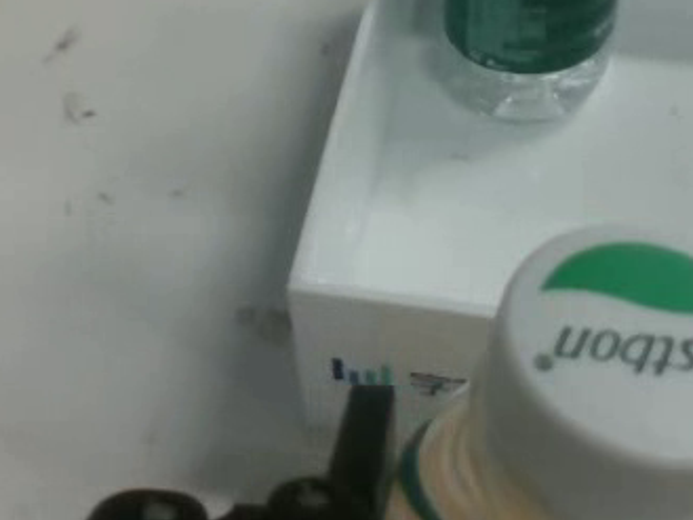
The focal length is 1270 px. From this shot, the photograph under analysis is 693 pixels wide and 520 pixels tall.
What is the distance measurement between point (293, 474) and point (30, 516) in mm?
79

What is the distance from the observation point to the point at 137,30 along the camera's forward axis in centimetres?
50.0

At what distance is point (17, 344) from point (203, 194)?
8.3cm

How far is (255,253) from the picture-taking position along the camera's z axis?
434 mm

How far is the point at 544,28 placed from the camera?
1.351 feet

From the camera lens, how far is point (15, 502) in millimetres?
386

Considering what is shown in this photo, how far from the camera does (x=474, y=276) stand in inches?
16.60

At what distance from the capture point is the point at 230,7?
505 mm

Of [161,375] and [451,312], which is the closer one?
[451,312]

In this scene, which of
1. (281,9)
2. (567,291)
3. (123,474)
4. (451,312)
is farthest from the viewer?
(281,9)

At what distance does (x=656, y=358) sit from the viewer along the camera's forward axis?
0.463 ft

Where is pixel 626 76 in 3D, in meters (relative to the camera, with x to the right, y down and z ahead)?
(0.103, -0.067, 0.468)

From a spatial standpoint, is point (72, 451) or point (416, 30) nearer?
point (72, 451)

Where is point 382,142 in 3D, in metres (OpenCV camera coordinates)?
(0.013, -0.042, 0.450)

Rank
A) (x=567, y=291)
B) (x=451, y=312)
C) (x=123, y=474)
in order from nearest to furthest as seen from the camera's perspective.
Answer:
(x=567, y=291) → (x=451, y=312) → (x=123, y=474)

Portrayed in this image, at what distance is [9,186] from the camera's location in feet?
1.50

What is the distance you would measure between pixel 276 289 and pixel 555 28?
0.411ft

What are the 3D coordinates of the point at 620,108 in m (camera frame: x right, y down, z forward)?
(0.098, -0.055, 0.459)

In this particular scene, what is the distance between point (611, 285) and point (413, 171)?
300 millimetres

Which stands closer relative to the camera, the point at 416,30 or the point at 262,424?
the point at 262,424

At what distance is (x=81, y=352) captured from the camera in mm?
415

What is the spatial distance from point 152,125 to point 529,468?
34.9cm

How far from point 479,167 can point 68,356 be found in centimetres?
15.5
